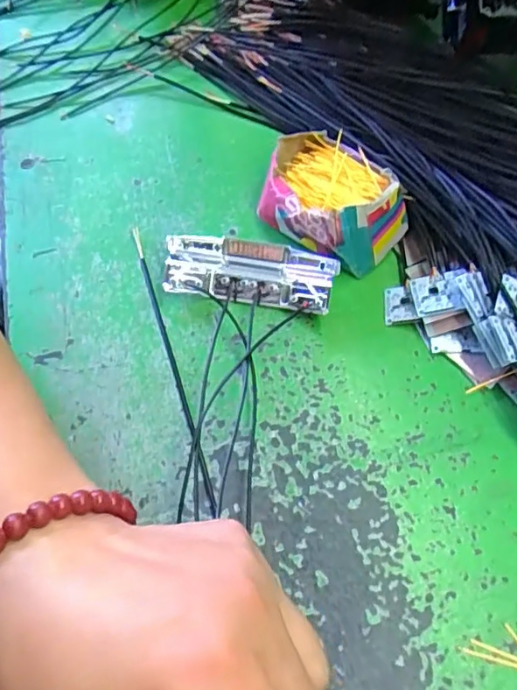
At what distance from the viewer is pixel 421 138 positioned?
356 millimetres

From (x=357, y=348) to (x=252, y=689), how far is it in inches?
8.03

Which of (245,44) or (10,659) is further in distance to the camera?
(245,44)

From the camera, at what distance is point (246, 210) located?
1.204 feet

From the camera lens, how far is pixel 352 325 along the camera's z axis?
32.8 centimetres

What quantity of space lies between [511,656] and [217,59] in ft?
1.388

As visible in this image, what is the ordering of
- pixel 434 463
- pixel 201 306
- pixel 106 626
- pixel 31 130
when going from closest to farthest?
1. pixel 106 626
2. pixel 434 463
3. pixel 201 306
4. pixel 31 130

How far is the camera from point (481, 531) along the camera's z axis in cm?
27.4

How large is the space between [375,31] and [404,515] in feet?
1.100

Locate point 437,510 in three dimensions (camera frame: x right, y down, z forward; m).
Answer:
(0.088, 0.081, 0.278)

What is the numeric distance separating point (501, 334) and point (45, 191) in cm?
29.5

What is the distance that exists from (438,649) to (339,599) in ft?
0.153

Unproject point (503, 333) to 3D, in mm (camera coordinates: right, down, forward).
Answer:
(127, -6, 292)

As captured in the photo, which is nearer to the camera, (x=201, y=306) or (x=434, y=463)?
(x=434, y=463)

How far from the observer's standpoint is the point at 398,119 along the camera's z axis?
365 mm

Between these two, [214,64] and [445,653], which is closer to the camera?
[445,653]

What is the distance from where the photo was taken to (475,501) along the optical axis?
11.05 inches

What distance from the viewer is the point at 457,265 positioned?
1.069 feet

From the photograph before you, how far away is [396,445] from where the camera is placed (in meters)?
0.293

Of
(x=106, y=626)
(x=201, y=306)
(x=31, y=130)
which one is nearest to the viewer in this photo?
(x=106, y=626)

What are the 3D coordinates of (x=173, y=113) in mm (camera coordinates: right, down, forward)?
(-63, -171, 416)

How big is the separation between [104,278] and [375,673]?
25.0cm

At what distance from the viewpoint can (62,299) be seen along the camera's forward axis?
333mm
